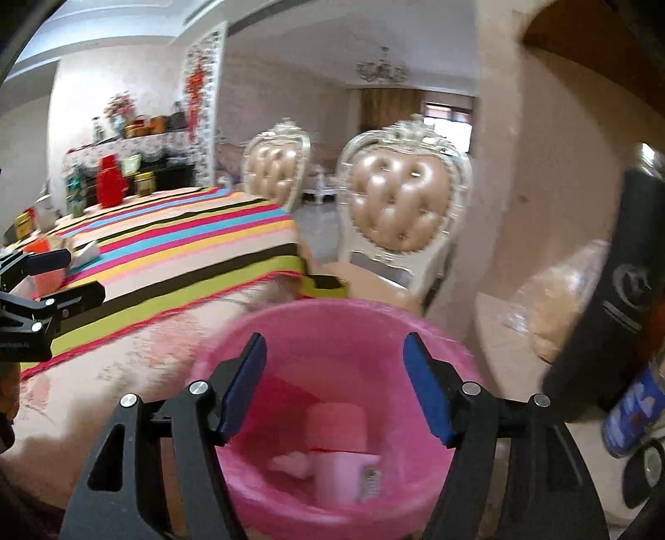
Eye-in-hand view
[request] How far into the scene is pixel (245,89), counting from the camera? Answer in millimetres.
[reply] 2930 millimetres.
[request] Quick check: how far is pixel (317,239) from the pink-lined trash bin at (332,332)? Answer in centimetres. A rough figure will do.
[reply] 251 centimetres.
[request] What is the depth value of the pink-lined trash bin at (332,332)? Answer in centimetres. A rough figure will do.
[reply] 29 centimetres.
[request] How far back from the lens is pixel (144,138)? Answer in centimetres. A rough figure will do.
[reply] 188 centimetres.
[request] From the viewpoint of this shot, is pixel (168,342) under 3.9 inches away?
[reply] No.
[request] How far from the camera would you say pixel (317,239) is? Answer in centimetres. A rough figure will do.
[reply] 275 centimetres.
